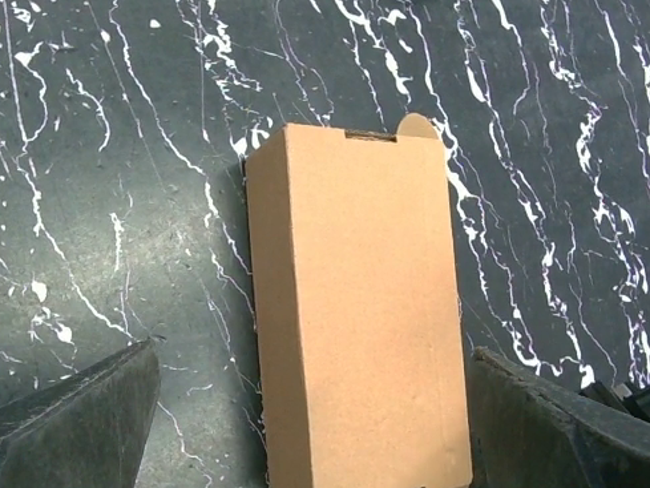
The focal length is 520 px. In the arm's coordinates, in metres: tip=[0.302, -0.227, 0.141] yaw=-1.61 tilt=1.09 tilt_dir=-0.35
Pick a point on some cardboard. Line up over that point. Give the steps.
Cardboard: at (359, 330)
Spot straight below the gripper: (184, 361)
Error right in the picture ≈ 0.065 m
Error up in the picture ≈ 0.015 m
Picture right, in the arm's axes = (cos(yaw), sin(yaw)) = (cos(-1.61), sin(-1.61)) = (-0.039, -0.999)
Picture up, in the arm's axes = (-sin(yaw), cos(yaw)) = (0.999, -0.039)
Move = error right · picture right + error up · picture up = 0.065 · (-0.039, -0.999) + 0.015 · (0.999, -0.039) = (0.012, -0.066) m
New position = tip + move = (0.302, -0.227) + (0.012, -0.066) = (0.314, -0.293) m
Length of the move = √(0.012² + (-0.066)²) = 0.067 m
Lined up before moving (within 0.02 m)? 0.067 ≥ 0.02, so no
